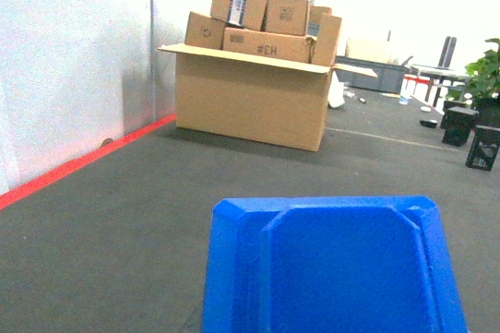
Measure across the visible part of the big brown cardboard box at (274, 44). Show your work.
True size ≈ 25.4 cm
Edge pixels: (224, 37), (310, 50)
Apparent size = √((310 − 224)² + (50 − 37)²) = 87 px
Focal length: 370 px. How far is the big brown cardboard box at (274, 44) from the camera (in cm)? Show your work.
Depth = focal length × true size ÷ apparent size = 370 × 25.4 ÷ 87 = 108.0 cm
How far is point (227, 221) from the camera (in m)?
0.07
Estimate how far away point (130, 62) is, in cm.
102.9
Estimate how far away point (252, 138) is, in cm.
116.1
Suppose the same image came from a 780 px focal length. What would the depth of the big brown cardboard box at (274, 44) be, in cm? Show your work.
Depth = focal length × true size ÷ apparent size = 780 × 25.4 ÷ 87 = 227.7 cm
